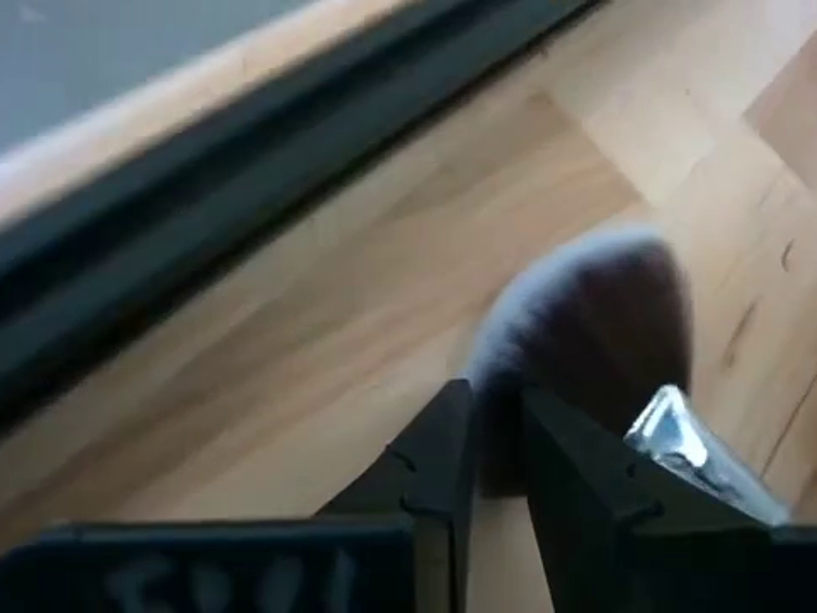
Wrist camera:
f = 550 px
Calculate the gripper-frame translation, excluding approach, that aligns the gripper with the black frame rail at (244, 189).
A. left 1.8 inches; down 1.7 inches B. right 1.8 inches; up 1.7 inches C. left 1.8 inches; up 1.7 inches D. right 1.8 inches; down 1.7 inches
C.
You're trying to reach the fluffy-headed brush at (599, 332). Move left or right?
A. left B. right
B.
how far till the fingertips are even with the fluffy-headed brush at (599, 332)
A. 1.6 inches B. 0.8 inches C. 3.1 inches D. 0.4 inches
B.
